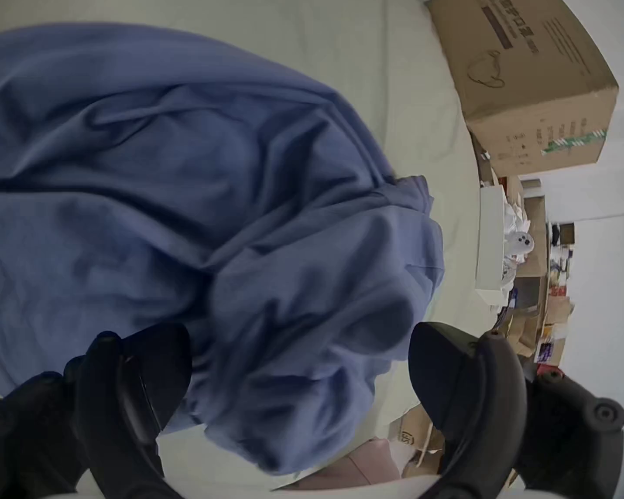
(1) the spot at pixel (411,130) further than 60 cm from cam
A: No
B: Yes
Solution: A: No
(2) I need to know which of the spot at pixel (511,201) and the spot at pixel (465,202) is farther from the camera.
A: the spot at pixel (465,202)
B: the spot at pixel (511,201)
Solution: B: the spot at pixel (511,201)
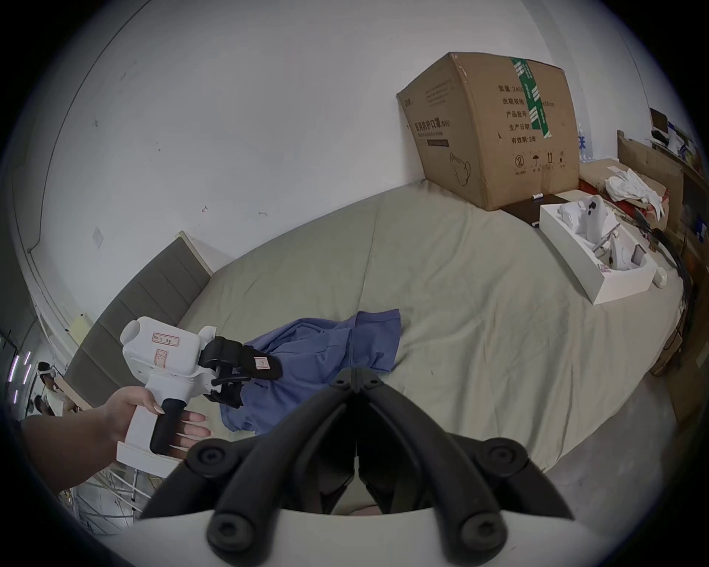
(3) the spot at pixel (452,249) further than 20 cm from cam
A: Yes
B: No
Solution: A: Yes
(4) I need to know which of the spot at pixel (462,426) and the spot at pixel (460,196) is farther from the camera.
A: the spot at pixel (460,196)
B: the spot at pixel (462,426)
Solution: A: the spot at pixel (460,196)
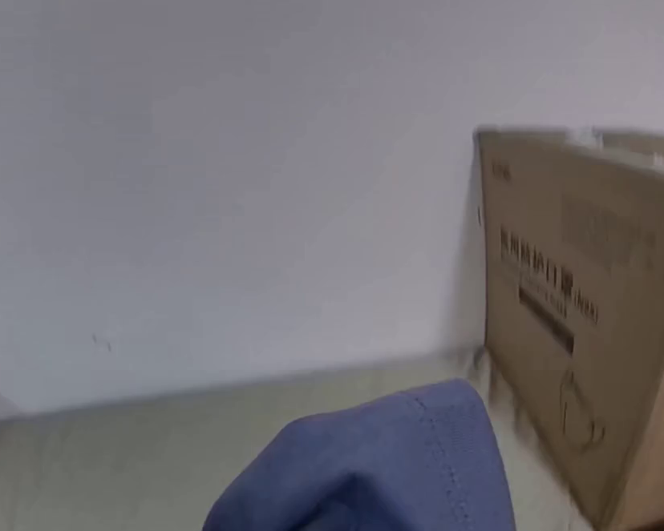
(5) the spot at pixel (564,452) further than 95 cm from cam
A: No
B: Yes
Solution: A: No
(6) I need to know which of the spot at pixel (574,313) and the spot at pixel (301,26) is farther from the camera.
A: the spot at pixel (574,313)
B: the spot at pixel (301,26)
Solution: B: the spot at pixel (301,26)
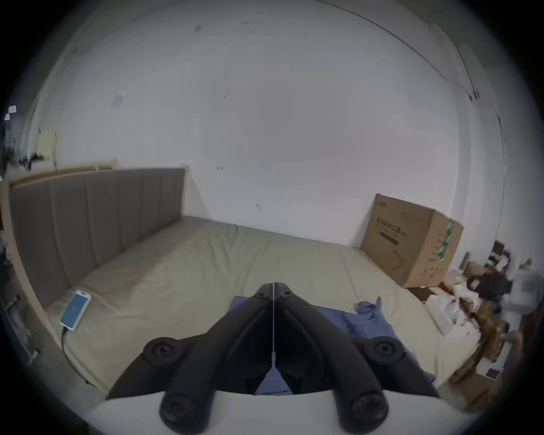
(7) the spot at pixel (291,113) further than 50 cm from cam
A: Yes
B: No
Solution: A: Yes
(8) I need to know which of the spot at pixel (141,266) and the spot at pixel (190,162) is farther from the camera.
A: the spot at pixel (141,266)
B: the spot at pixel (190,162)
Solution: B: the spot at pixel (190,162)
